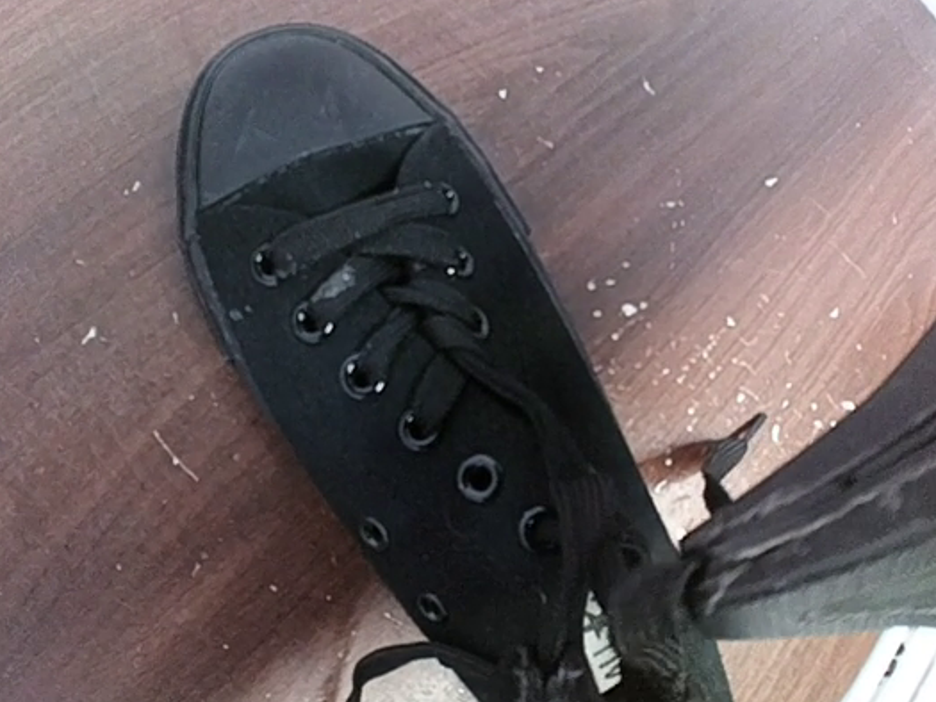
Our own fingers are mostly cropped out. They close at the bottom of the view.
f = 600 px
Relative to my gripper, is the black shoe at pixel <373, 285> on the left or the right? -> Left, that's it.
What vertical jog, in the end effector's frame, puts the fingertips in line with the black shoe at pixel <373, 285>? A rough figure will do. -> You'd move 5 cm up.
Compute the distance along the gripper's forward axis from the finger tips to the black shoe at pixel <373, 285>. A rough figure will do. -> Still 6 cm.
